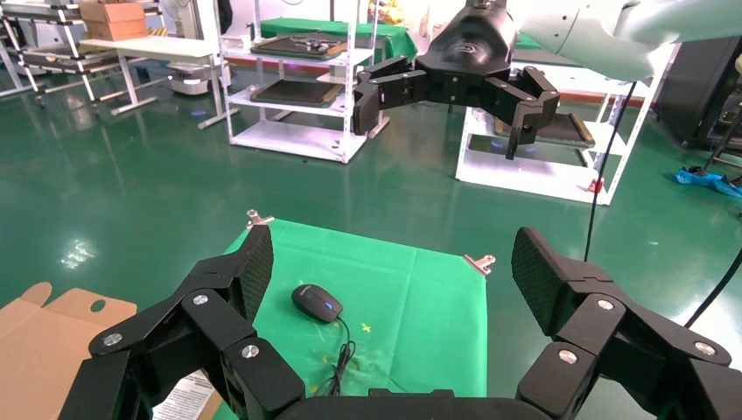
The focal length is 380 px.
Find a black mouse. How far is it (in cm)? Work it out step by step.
Location: (315, 302)
Endpoints: (295, 288), (337, 316)
Size in pixels = √((337 − 295)² + (316 − 288)²) = 50 px
Real size ≈ 10.4 cm
Distance = focal length × real size ÷ size in pixels = 380 × 10.4 ÷ 50 = 79.0 cm
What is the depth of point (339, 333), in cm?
71.1
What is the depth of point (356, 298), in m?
0.79
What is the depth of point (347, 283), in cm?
82.6
